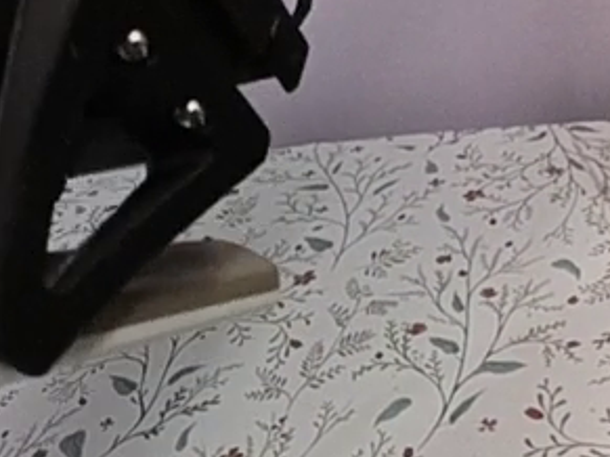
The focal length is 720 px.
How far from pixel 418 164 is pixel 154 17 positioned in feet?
1.789

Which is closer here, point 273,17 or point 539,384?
point 273,17

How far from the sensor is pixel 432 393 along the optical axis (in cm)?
39.0

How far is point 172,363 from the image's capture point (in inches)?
18.84

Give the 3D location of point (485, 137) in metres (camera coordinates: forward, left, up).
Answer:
(0.680, -0.175, 0.091)

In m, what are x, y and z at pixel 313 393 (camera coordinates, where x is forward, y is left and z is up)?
(0.415, -0.005, -0.097)

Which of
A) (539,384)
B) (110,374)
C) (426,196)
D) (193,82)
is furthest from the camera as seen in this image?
(426,196)

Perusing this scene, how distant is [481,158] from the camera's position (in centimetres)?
64.4

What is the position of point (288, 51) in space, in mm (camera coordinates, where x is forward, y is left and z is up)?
(170, 4, 43)

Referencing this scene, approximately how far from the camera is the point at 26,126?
0.386ft

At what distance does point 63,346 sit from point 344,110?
71.1cm

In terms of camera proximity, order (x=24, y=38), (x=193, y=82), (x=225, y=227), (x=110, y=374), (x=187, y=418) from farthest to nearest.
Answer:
(x=225, y=227) > (x=110, y=374) > (x=187, y=418) > (x=193, y=82) > (x=24, y=38)

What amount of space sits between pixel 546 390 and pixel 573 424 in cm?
3.1

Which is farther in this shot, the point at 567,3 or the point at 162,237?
the point at 567,3

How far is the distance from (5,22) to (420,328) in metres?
0.343

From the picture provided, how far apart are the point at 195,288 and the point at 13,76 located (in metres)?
0.074

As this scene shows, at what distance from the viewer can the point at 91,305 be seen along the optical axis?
13.8 centimetres

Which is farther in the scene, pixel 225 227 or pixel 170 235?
pixel 225 227

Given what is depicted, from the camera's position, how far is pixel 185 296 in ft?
0.565

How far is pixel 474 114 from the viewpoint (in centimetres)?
77.8

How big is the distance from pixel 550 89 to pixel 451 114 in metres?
0.114

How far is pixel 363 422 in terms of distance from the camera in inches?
15.03

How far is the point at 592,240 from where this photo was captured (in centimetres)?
48.2
